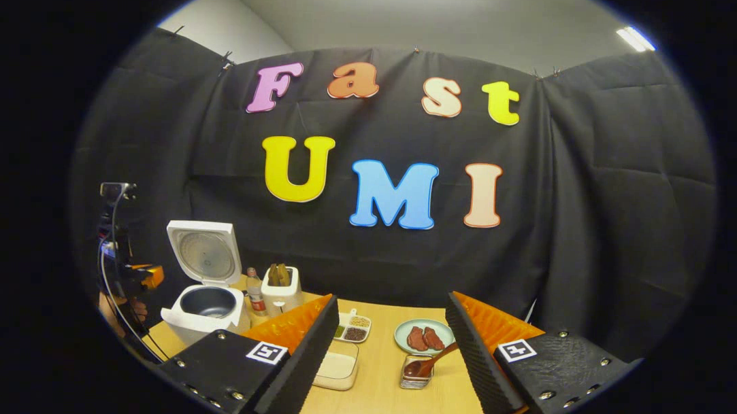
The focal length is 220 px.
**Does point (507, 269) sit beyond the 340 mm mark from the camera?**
Yep.

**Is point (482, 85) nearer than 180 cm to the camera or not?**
Yep.

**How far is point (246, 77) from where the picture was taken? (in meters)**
Depth: 0.786 m.

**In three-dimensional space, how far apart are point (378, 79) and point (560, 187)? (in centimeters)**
roughly 95.2 cm

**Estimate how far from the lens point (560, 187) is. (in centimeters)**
Roughly 65.1 cm from the viewpoint.

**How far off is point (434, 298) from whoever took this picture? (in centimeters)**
Approximately 86.8 cm.

